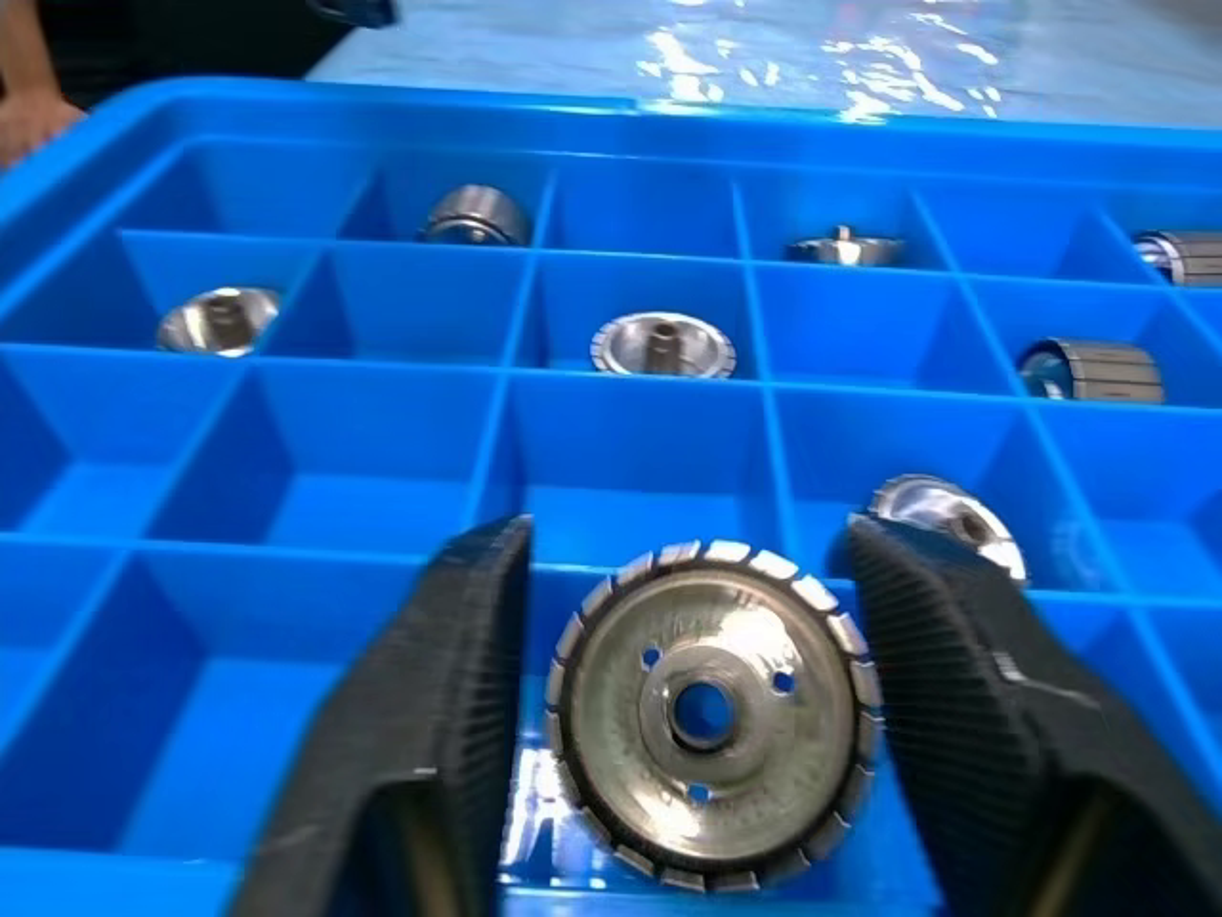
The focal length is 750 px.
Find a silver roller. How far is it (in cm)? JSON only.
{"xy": [715, 721], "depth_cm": 9.3}
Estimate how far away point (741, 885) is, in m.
0.084
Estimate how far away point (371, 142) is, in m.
0.199
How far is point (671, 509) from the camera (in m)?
0.165
